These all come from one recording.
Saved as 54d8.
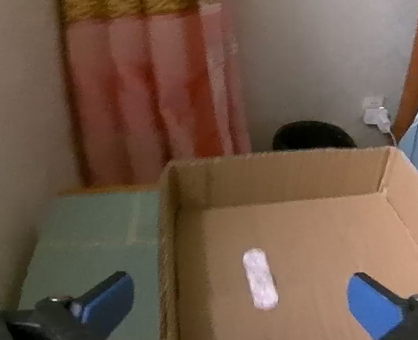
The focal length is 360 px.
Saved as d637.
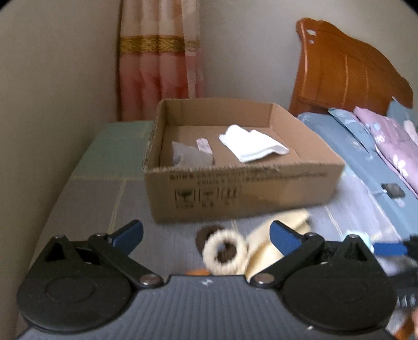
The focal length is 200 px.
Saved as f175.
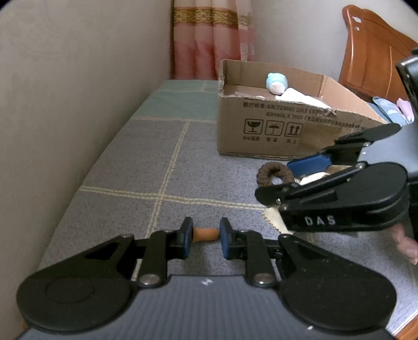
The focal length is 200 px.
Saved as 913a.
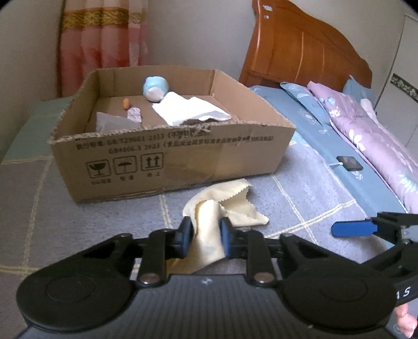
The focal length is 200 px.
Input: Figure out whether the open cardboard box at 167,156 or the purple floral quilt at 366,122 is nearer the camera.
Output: open cardboard box
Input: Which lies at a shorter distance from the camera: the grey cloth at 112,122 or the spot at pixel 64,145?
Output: spot at pixel 64,145
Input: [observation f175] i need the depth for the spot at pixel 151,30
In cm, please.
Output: 38.6
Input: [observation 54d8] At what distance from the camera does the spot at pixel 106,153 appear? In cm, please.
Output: 67.0
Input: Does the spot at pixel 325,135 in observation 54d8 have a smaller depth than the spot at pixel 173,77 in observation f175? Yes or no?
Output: no
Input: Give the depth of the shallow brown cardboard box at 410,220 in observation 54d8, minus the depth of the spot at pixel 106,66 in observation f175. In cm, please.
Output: 9.4
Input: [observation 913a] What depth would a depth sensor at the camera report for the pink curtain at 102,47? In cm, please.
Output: 45.7
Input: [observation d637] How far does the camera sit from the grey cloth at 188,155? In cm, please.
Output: 26.8
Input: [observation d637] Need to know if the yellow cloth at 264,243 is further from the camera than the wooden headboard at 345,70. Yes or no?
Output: no
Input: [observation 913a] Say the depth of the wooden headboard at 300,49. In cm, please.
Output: 96.3
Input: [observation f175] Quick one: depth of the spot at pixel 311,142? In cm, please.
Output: 21.2
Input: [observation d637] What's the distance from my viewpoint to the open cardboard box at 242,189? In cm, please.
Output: 20.3
